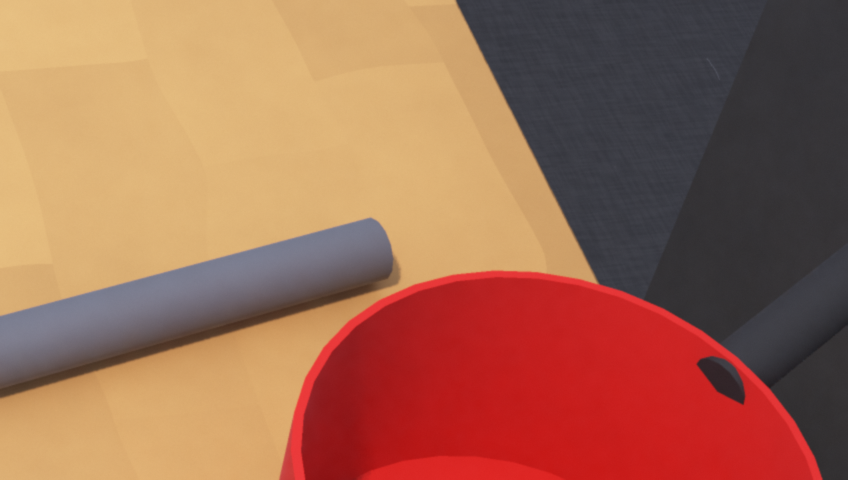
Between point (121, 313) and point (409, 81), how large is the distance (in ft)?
0.693

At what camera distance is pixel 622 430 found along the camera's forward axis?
0.756 meters

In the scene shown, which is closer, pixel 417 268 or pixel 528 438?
pixel 528 438

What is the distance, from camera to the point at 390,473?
2.513ft

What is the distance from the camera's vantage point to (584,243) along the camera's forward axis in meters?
2.054

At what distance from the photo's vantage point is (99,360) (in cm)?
76.9

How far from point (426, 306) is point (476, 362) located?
4.2 cm

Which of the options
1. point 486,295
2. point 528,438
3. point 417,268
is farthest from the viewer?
point 417,268

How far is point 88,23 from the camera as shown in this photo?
2.978ft

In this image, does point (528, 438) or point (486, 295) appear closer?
point (486, 295)

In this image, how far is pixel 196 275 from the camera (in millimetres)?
784

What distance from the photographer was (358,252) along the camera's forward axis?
0.813 meters

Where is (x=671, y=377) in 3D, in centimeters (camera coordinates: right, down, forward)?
(8.3, 4.6, 73.2)

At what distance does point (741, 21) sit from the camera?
92.82 inches

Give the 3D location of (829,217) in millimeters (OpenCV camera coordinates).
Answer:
(204, -11, 1090)

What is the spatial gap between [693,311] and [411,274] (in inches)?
16.43

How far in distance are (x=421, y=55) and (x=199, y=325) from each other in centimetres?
20.8

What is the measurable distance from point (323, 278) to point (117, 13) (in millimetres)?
181

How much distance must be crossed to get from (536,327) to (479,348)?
21 mm

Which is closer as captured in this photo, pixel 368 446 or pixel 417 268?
pixel 368 446

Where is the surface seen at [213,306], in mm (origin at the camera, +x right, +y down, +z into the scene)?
(-76, 24, 783)

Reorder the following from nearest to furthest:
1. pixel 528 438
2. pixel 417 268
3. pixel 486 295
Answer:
1. pixel 486 295
2. pixel 528 438
3. pixel 417 268

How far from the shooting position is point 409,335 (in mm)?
718
